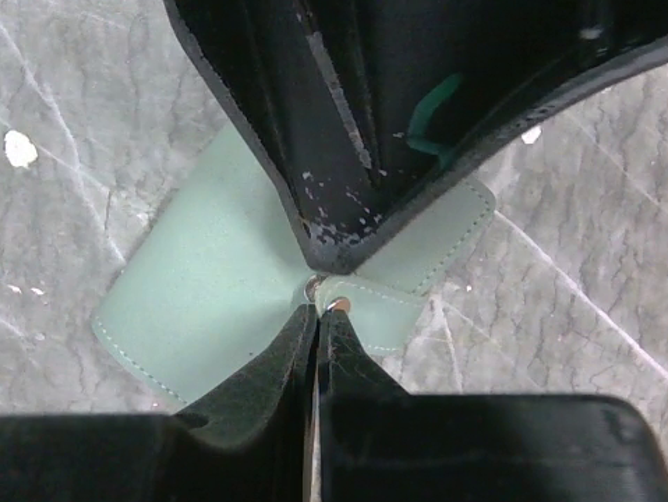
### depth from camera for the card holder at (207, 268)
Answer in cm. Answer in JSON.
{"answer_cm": 16.5}

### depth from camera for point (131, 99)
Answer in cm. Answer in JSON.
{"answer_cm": 16.5}

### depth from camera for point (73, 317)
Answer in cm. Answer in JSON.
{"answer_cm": 17.6}

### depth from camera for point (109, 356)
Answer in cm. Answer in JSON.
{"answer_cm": 18.0}

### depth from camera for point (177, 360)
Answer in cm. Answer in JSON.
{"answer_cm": 16.8}

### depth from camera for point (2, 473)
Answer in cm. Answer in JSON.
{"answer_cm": 3.2}

